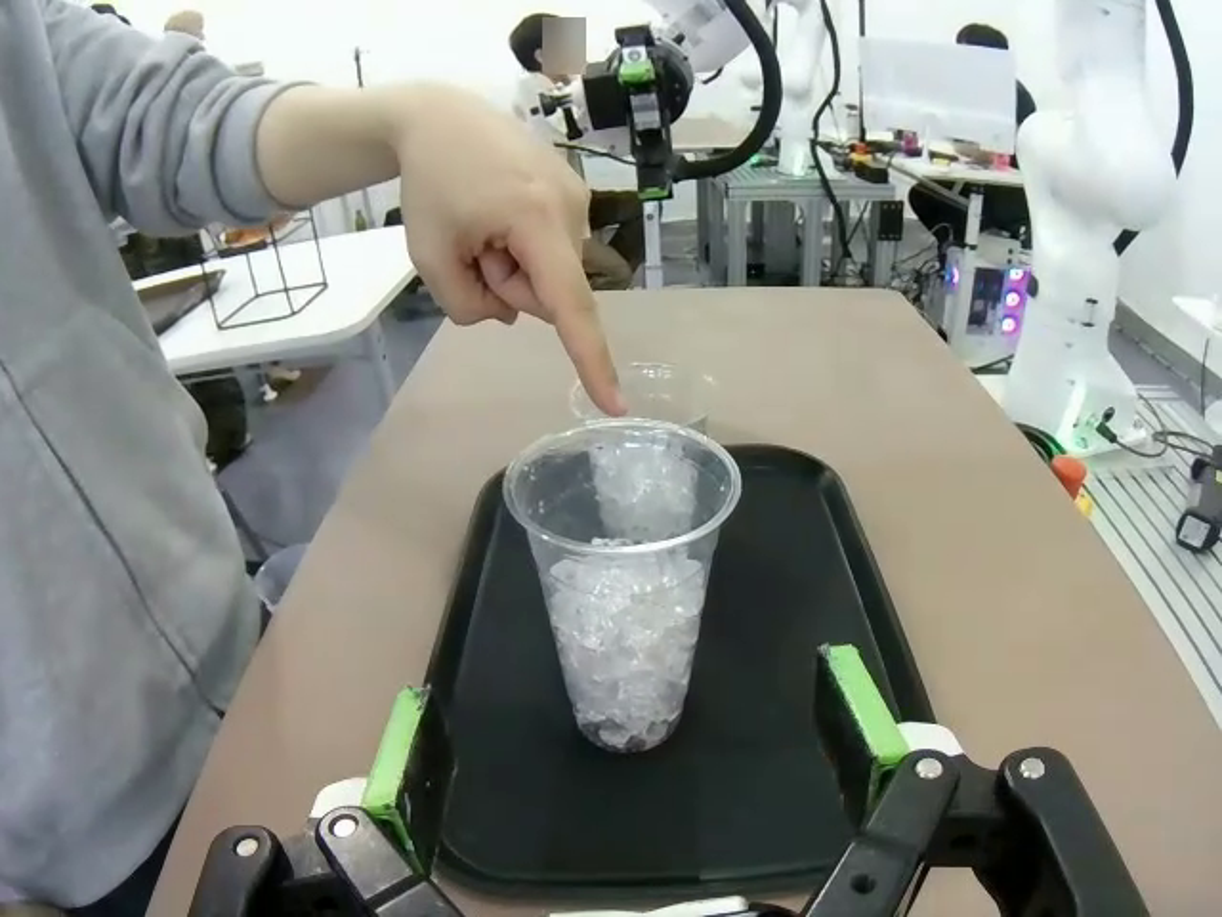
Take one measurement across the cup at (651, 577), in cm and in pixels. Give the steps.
Physical size ≈ 12.9 cm
Edges: (602, 421), (686, 687)
Size in pixels = √((686 − 602)² + (687 − 421)²) = 279 px
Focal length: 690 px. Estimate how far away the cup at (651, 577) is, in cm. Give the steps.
Distance = focal length × physical size / size in pixels = 690 × 12.9 / 279 = 31.9 cm
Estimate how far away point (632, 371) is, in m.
0.454
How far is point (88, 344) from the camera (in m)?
0.312
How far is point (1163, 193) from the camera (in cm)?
50.2
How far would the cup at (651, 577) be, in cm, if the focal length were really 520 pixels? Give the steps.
Distance = focal length × physical size / size in pixels = 520 × 12.9 / 279 = 24.0 cm
